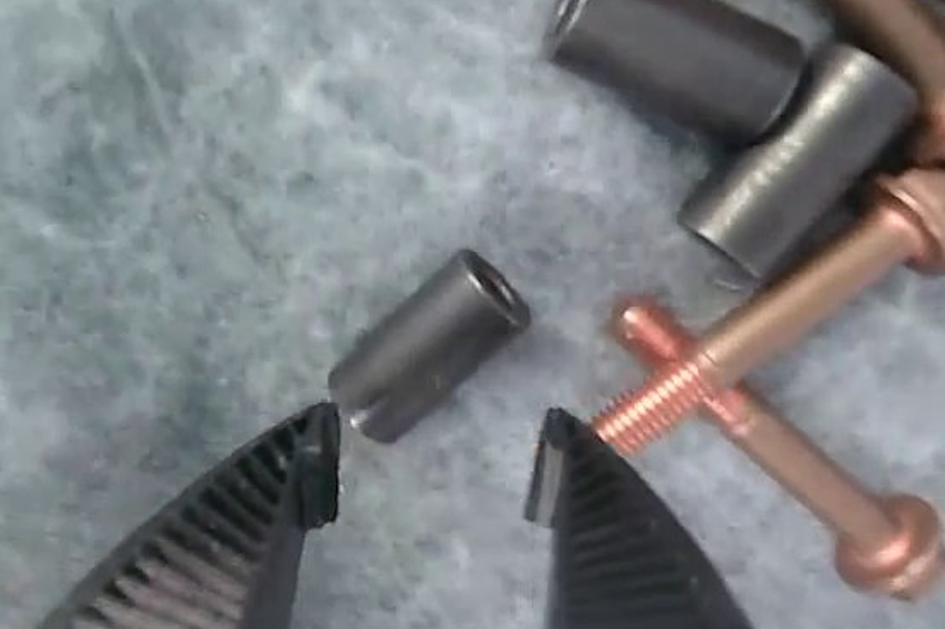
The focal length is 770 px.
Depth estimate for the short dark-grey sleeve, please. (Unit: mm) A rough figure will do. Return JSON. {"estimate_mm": 134}
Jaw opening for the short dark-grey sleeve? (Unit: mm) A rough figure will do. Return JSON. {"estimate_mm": 17}
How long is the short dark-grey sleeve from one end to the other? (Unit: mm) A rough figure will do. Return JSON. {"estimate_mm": 37}
